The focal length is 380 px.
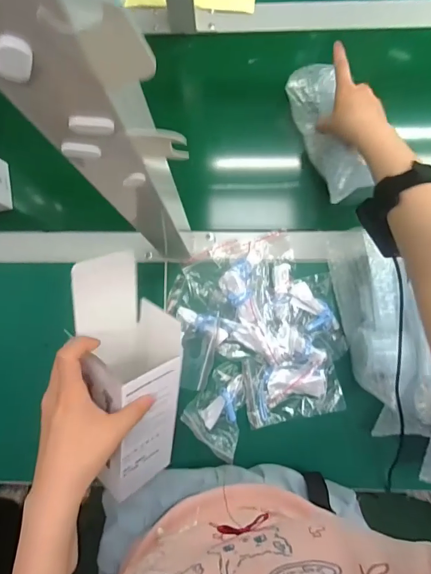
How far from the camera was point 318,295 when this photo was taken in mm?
520

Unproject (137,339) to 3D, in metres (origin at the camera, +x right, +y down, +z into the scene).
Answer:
(-0.084, 0.056, 0.415)

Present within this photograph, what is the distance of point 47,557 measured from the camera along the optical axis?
0.293 m

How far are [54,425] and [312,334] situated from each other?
32.1cm

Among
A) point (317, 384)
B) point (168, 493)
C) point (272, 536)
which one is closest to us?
point (272, 536)

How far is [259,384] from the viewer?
512 mm

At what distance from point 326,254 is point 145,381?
307 mm

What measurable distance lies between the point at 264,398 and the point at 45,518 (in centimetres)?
29.3

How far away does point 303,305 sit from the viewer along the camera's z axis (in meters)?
0.504

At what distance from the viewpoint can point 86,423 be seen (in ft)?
1.022

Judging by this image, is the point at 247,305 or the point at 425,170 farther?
the point at 247,305

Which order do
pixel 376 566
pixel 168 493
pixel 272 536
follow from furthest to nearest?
pixel 168 493 > pixel 272 536 > pixel 376 566

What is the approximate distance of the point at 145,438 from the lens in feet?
1.294

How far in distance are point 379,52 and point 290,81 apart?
0.426 meters

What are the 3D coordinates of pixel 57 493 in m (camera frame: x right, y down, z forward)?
(-0.123, 0.160, 0.300)

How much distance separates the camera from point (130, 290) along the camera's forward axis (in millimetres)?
392

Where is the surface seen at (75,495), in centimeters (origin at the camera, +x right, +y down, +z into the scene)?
(-11.0, 16.4, 30.6)

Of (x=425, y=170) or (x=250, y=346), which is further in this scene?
(x=250, y=346)

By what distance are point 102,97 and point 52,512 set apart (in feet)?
0.996

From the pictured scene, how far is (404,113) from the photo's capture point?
1.003m

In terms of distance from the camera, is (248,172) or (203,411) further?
(248,172)

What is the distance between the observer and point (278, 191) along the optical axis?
1122 millimetres

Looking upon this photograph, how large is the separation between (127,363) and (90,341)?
0.096m
